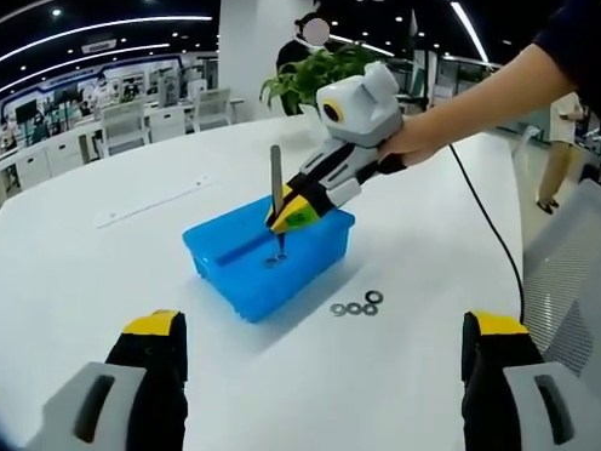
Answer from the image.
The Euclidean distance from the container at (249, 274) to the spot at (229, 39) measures 151 inches.
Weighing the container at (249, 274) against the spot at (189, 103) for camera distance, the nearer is the container at (249, 274).
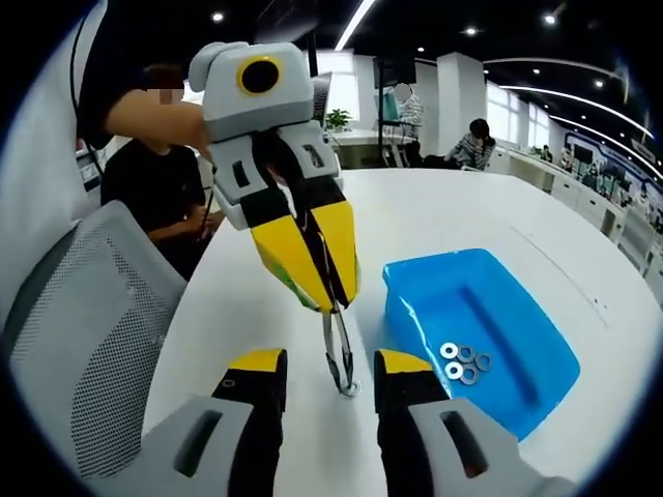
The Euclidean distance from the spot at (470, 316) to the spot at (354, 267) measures 6 inches.
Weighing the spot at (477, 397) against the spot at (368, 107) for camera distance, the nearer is the spot at (477, 397).
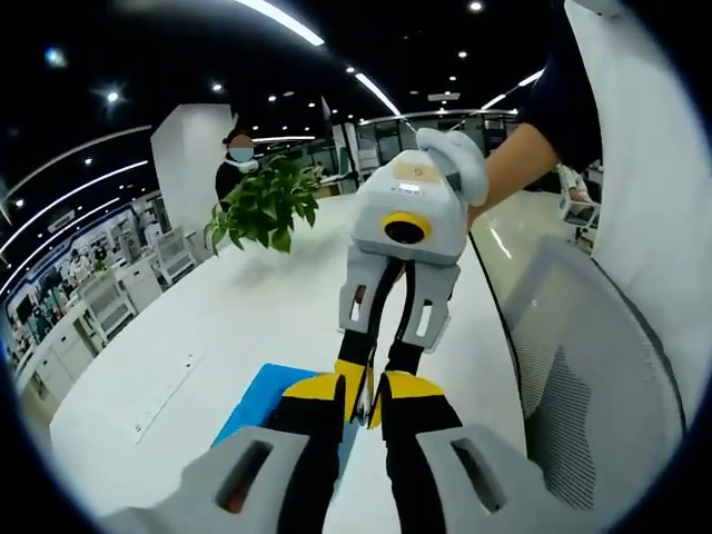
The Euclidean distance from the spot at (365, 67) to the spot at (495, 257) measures 142 inches.
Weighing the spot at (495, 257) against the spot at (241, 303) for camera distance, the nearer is the spot at (241, 303).
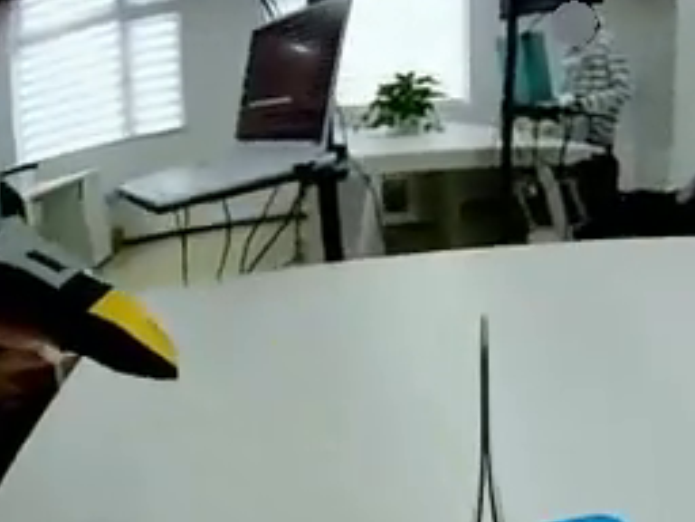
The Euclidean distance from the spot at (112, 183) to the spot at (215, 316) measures 174 inches.
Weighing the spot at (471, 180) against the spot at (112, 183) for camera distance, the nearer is the spot at (471, 180).
